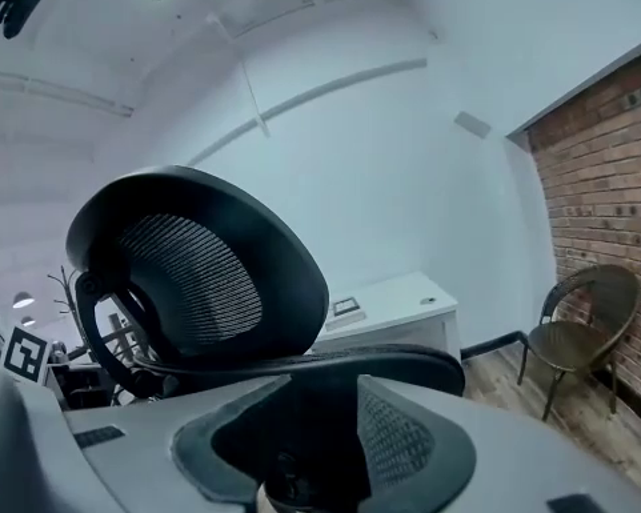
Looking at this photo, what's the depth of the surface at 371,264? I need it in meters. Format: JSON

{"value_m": 1.308}

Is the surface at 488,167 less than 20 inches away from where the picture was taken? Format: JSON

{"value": false}

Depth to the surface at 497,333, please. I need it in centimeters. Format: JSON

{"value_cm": 113.9}

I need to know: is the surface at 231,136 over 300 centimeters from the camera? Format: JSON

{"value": false}

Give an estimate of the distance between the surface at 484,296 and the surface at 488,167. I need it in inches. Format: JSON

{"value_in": 34.6}

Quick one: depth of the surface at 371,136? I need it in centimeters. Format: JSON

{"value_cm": 120.9}

